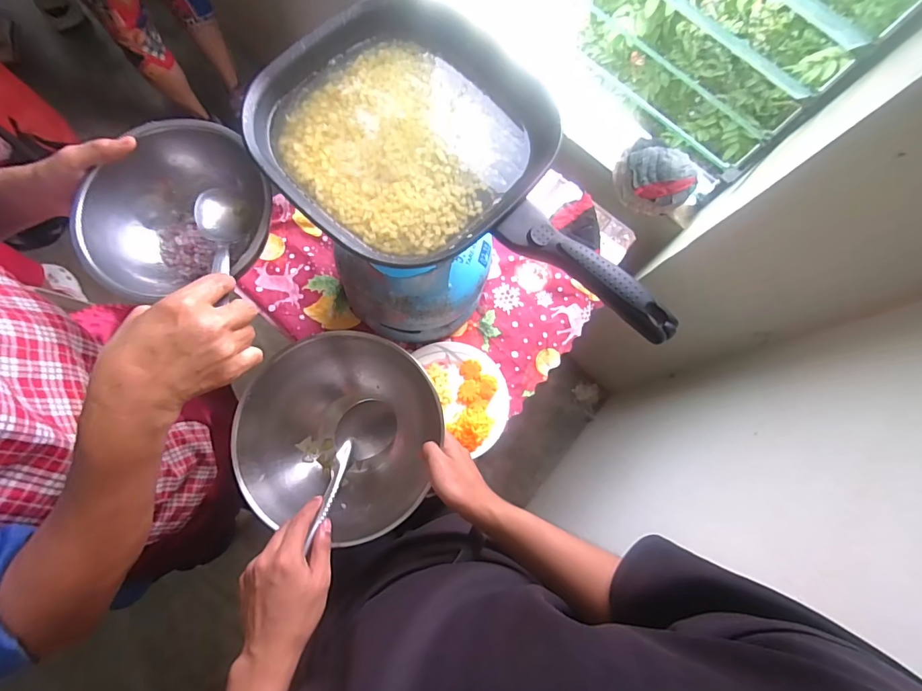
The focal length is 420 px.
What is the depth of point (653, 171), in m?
0.873
